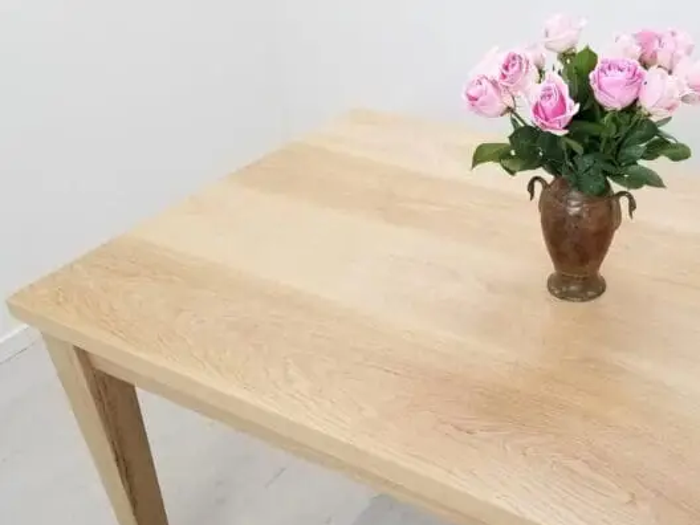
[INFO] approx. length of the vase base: 0.09 meters
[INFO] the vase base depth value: 2.30 meters
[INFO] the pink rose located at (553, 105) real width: 0.07 meters
